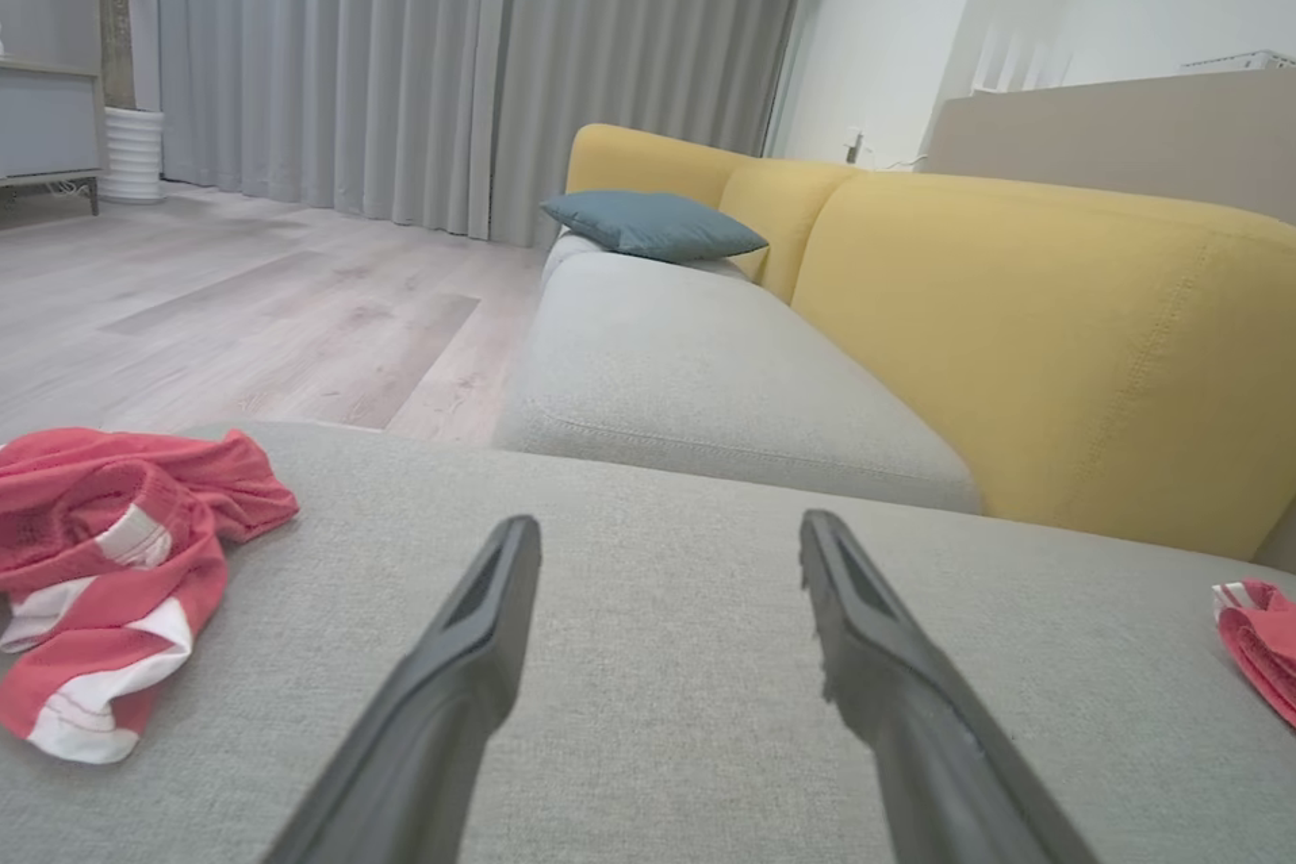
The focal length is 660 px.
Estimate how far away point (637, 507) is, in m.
0.450
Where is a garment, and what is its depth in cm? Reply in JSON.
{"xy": [79, 523], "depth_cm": 27.4}
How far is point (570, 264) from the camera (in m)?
1.464
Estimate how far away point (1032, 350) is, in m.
0.785
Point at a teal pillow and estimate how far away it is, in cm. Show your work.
Pixel: (656, 226)
Edge pixels: (558, 220), (755, 233)
Apparent size = sqrt((755 - 558)**2 + (233 - 220)**2) = 197 px
Physical size ~ 55.2 cm
Distance from the camera = focal length * physical size / apparent size = 660 * 55.2 / 197 = 184.9 cm
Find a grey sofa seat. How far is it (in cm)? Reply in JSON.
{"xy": [674, 801], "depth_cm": 24.7}
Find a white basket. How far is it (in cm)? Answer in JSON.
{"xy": [133, 125], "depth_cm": 257.1}
